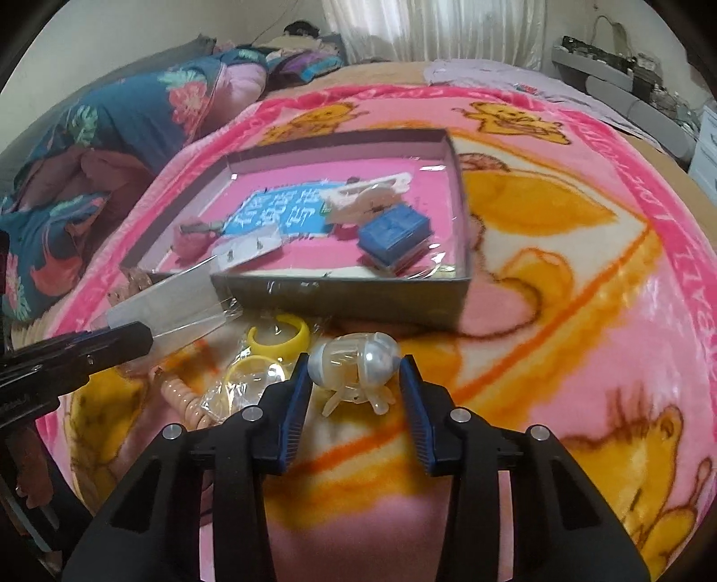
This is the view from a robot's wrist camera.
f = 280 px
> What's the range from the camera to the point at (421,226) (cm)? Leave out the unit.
16.8
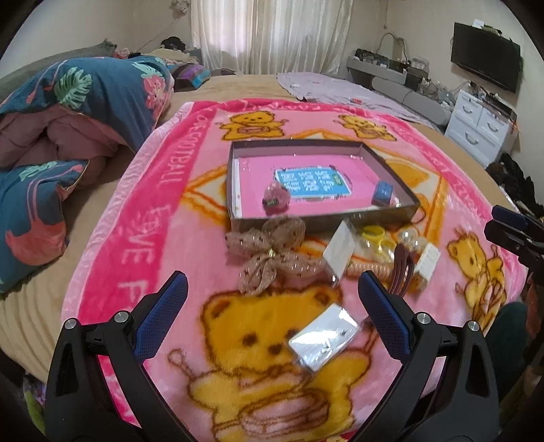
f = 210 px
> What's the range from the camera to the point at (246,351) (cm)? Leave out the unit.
16.8
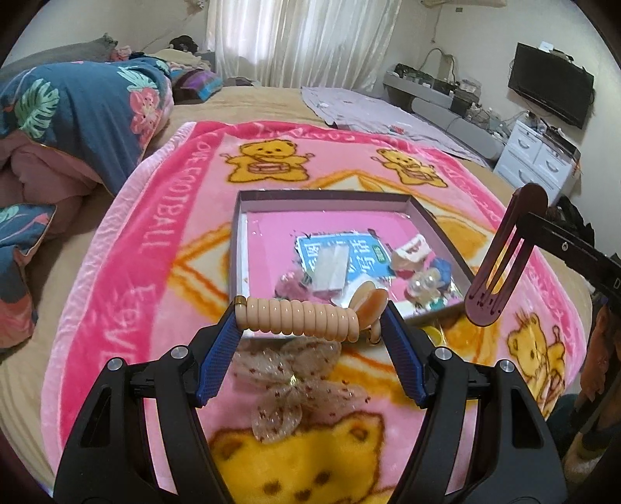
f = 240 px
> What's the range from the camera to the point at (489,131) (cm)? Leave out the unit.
138.4
